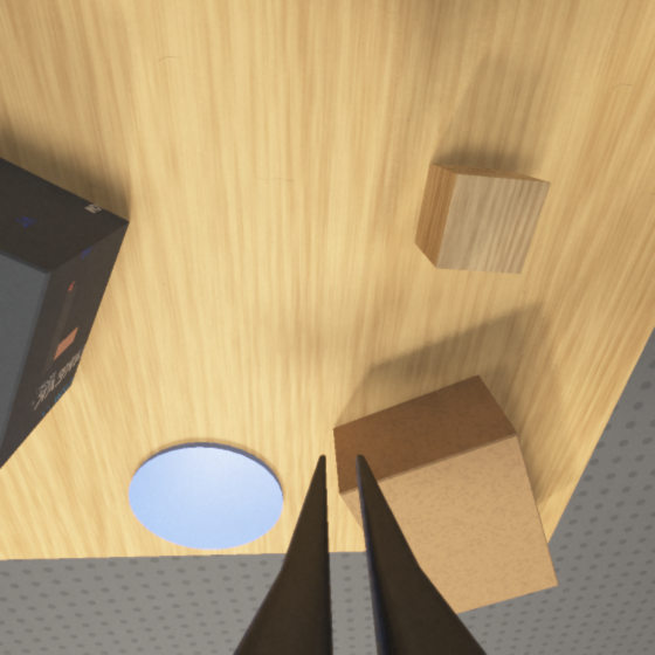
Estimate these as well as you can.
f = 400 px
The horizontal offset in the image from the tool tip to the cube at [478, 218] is 47 millimeters right.
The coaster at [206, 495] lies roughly 126 millimeters from the fingertips.
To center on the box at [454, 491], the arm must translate right.
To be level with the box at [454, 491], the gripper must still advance 19 millimeters.
